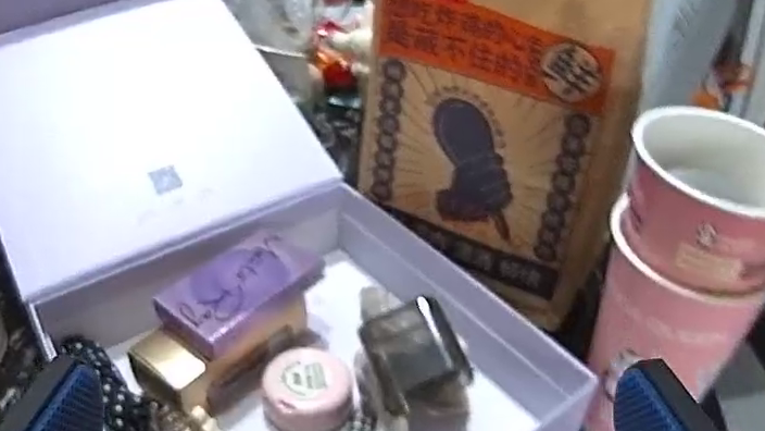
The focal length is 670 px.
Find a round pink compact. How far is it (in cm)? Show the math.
Location: (309, 382)
Edge pixels: (262, 392), (351, 392)
Size in the image = 351 - 262 = 89 px
Actual size ≈ 4.7 cm
Depth = focal length · actual size / size in the image = 670 · 4.7 / 89 = 35.4 cm
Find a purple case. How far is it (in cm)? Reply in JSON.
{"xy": [224, 299], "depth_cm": 35.0}
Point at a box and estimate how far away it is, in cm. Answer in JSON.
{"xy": [134, 137], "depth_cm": 42.1}
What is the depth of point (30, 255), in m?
0.36
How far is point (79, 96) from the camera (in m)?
0.43
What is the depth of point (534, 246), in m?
0.39
